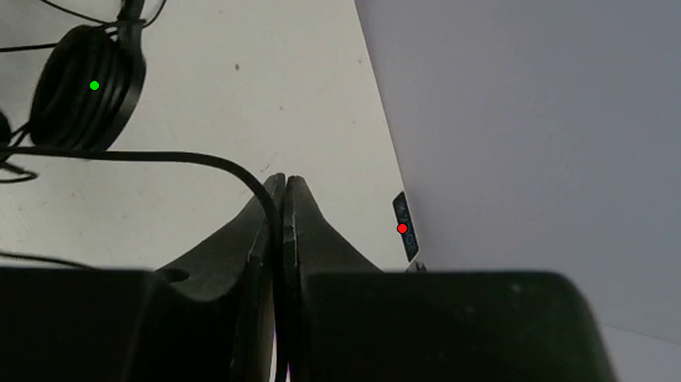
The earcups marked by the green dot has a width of 5.0cm.
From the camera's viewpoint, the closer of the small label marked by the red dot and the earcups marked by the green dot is the earcups.
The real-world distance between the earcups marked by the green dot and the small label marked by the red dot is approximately 57.6cm.
